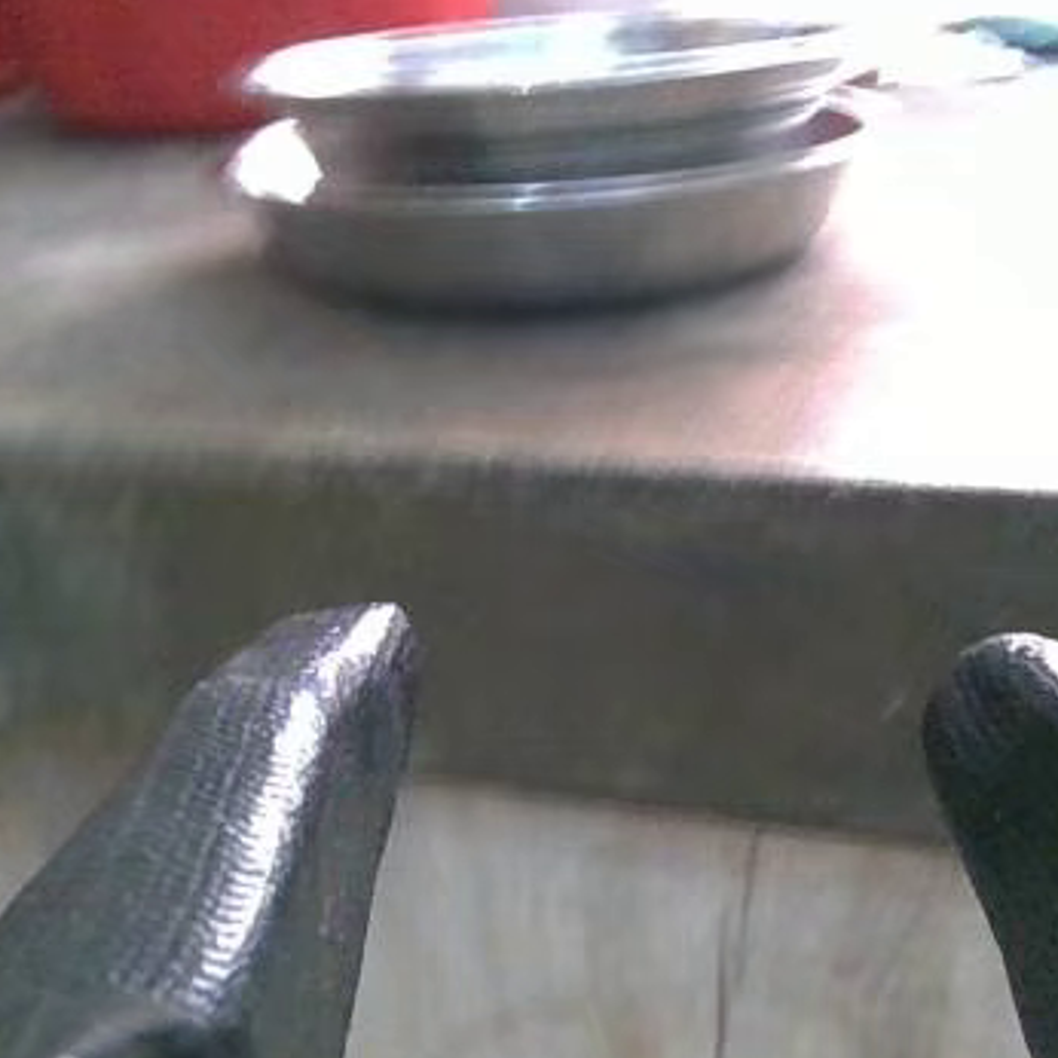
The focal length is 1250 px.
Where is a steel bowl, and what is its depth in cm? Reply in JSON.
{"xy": [561, 96], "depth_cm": 24.3}
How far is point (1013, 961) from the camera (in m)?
0.089
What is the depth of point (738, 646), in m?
0.220
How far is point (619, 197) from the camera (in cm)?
25.2
